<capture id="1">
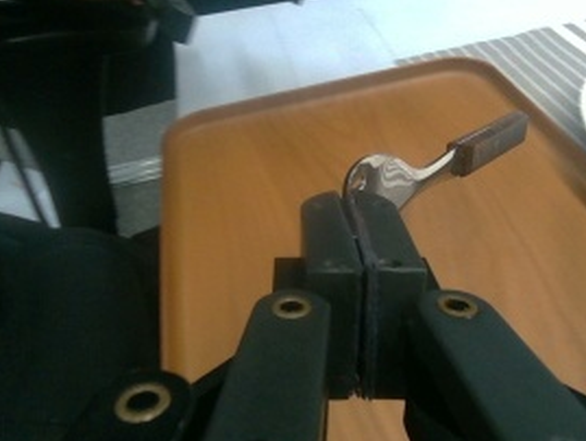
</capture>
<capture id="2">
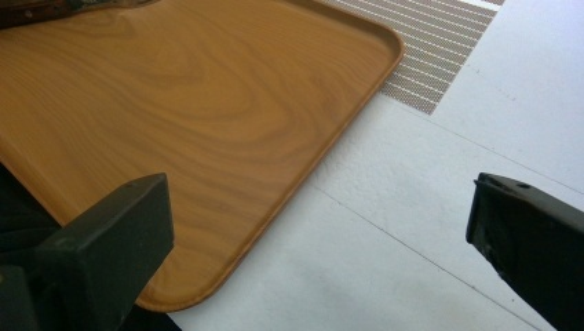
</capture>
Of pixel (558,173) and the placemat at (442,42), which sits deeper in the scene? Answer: placemat at (442,42)
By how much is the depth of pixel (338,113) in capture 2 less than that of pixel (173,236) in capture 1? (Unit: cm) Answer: 7.9
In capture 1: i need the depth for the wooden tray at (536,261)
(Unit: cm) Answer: 25.0
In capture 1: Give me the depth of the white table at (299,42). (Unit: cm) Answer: 45.9
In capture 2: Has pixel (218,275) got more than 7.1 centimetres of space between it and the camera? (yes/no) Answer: Yes.
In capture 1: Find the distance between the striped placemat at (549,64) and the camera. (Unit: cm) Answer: 38.0
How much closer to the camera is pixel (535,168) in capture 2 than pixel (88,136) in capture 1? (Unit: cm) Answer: 26.6
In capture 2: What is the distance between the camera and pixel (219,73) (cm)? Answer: 24.6
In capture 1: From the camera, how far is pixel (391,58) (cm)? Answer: 42.1
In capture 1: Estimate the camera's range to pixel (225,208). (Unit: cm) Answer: 31.1
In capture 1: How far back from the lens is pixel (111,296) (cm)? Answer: 27.6
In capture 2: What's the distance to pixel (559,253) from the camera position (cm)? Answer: 6.6
